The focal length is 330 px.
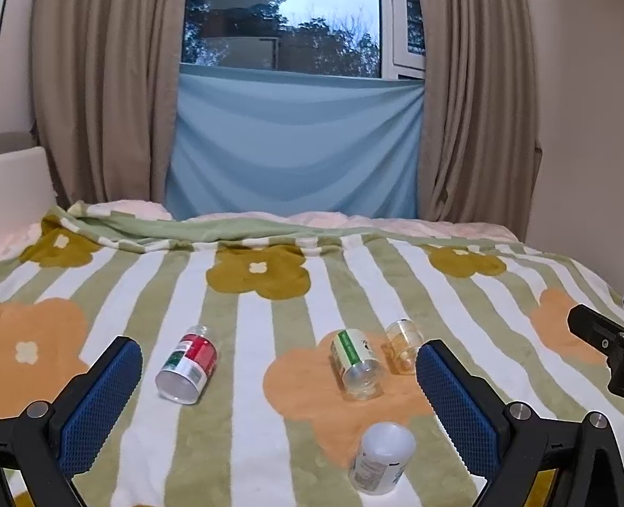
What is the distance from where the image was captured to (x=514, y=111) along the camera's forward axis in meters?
1.202

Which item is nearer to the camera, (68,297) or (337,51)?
(68,297)

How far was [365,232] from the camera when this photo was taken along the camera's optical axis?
965mm

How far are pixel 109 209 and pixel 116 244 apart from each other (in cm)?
12.6

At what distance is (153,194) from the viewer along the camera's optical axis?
1.130 m

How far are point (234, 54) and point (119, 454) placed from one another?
1.360 metres

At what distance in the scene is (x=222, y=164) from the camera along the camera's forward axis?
48.72 inches

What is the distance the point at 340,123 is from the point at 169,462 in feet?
4.262

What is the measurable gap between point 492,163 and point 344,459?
4.575ft

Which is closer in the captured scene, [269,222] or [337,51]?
[269,222]

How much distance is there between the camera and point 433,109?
46.74 inches

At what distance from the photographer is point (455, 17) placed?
1011mm

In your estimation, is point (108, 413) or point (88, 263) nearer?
point (108, 413)

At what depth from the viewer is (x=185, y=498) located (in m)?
0.259

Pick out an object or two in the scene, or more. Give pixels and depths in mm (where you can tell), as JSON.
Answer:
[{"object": "small yellowish clear cup", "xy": [403, 346]}, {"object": "blue cloth", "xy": [297, 145], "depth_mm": 1286}, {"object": "green-labelled clear cup", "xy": [356, 368]}, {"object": "flower-patterned blanket", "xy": [259, 480], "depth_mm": 301}, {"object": "white cup", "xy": [382, 457], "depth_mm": 284}, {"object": "red-labelled cup", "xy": [188, 371], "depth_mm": 395}]

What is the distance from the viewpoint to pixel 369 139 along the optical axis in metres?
1.362

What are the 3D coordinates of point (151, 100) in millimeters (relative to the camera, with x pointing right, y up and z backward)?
(-554, 547, -973)

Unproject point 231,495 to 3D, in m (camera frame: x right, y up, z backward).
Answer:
(-0.079, -0.261, -0.276)
